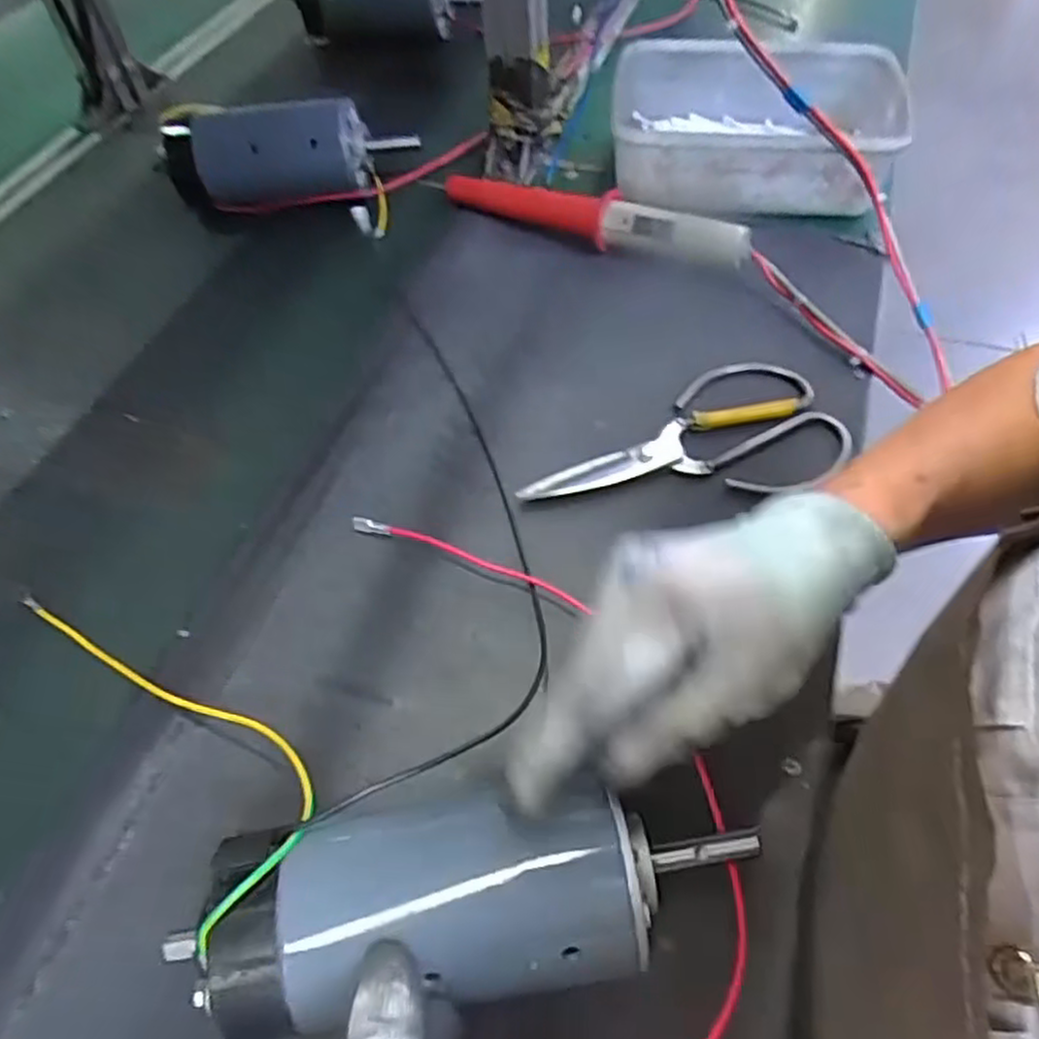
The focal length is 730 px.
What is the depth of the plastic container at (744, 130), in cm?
59.7
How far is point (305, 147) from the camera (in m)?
0.601
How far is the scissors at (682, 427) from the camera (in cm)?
45.5
